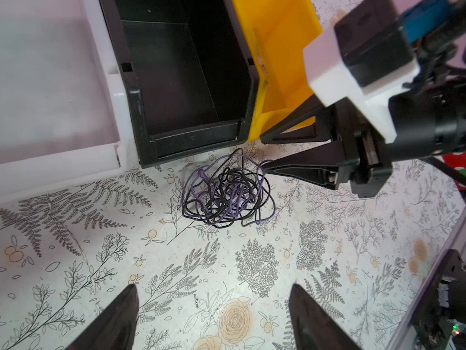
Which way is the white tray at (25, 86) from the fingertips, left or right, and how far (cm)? 17.3 cm left
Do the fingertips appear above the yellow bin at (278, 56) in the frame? no
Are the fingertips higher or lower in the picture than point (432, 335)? higher
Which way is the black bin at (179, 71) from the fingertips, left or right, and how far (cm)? 4.5 cm left
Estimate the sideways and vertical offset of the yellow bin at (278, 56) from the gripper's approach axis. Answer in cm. 8.8 cm right and 10.6 cm up
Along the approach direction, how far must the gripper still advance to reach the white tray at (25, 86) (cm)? 13.4 cm
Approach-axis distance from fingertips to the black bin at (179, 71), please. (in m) 0.204 m
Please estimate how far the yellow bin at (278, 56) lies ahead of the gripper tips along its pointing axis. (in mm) 265 mm
